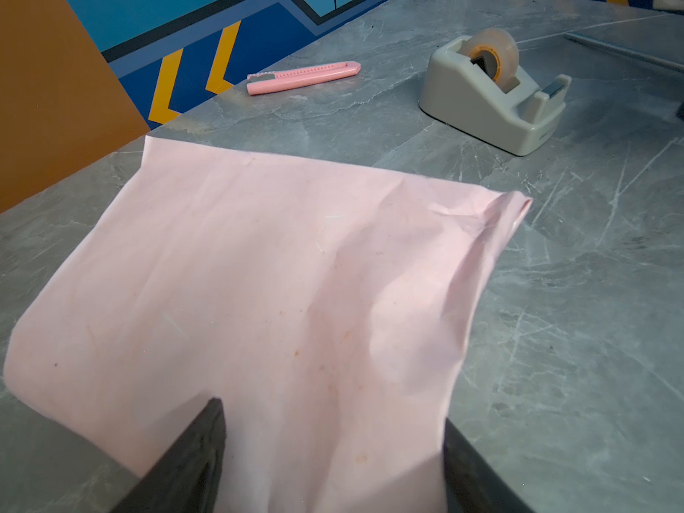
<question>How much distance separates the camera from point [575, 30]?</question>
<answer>approx. 36.4 cm</answer>
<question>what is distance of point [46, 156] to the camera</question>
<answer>approx. 29.7 cm</answer>
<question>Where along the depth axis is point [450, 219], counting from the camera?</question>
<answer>approx. 12.1 cm</answer>
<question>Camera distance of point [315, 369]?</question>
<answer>approx. 9.7 cm</answer>
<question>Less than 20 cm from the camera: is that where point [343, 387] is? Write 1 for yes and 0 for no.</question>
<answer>1</answer>
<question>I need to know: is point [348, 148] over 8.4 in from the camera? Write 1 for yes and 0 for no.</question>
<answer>1</answer>
